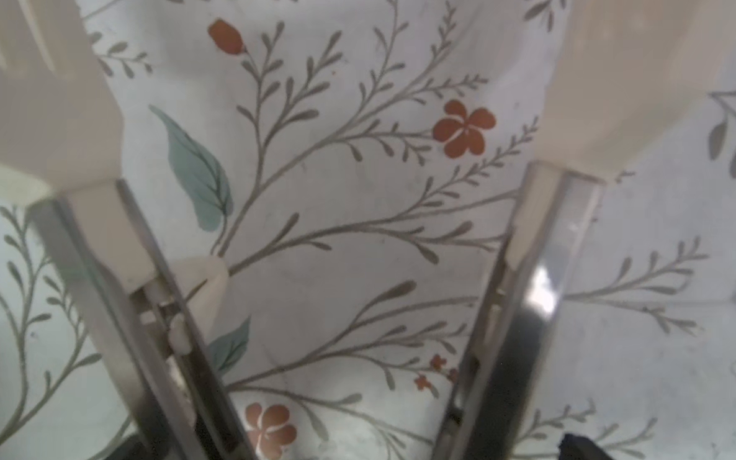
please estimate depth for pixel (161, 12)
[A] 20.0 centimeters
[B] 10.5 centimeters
B

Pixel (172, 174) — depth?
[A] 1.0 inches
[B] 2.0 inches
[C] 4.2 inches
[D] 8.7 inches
C

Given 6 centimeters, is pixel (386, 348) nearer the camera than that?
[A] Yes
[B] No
B

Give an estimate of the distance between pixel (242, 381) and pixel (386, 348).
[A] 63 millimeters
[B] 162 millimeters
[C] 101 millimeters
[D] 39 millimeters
D

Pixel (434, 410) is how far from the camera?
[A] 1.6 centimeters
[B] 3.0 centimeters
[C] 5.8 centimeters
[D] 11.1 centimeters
D

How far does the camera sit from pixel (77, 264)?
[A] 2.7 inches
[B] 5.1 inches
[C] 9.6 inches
A

